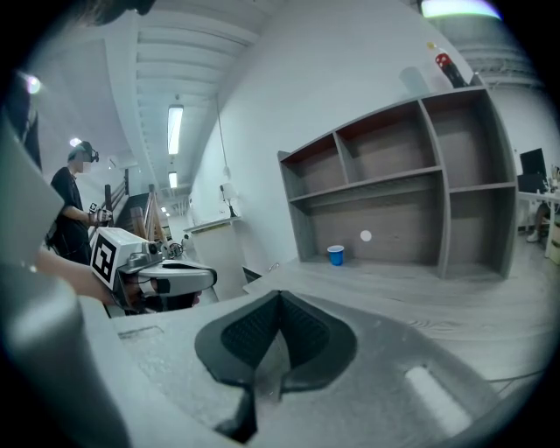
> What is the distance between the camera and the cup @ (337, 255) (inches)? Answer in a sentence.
The depth of the cup @ (337, 255) is 22.0 in.
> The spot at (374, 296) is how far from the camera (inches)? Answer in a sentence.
The depth of the spot at (374, 296) is 12.8 in.
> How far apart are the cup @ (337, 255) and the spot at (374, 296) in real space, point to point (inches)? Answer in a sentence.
The real-world distance between the cup @ (337, 255) and the spot at (374, 296) is approximately 9.8 in.
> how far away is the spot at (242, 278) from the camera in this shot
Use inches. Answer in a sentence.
The estimated depth of the spot at (242, 278) from the camera is 43.1 in.
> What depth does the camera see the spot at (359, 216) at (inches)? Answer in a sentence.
Along the camera's viewing axis, the spot at (359, 216) is 21.4 in out.
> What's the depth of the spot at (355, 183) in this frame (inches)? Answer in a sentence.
Along the camera's viewing axis, the spot at (355, 183) is 16.2 in out.
